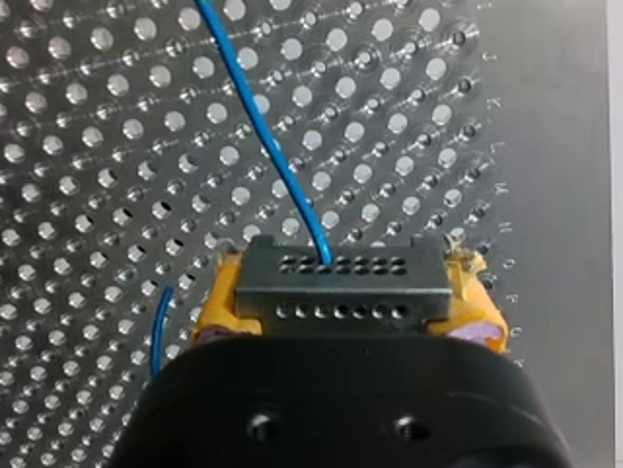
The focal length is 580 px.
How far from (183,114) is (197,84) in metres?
0.015

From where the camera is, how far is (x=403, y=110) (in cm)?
29.0

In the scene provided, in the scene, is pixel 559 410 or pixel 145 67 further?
pixel 559 410

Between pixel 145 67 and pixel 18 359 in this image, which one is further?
pixel 18 359

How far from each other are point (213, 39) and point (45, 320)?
0.177 metres

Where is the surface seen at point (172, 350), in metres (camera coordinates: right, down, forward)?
(-0.077, 0.065, 0.330)

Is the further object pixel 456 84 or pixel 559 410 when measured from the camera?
pixel 559 410

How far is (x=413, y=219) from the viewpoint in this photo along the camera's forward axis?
31.1 cm

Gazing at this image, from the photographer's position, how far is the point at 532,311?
0.326 metres

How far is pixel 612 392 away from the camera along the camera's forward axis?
0.343 m

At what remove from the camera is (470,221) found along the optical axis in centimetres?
30.9

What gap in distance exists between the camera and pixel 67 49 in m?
0.275

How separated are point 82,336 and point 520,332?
0.246 metres

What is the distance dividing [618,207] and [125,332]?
0.937 ft

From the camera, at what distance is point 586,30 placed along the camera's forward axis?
10.58 inches

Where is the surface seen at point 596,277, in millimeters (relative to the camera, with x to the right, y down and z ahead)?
(157, 24, 315)

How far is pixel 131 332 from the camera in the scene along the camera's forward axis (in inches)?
12.77

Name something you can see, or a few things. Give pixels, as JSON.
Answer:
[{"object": "blue cable", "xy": [261, 137]}, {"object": "flat grey connector", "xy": [339, 287]}]
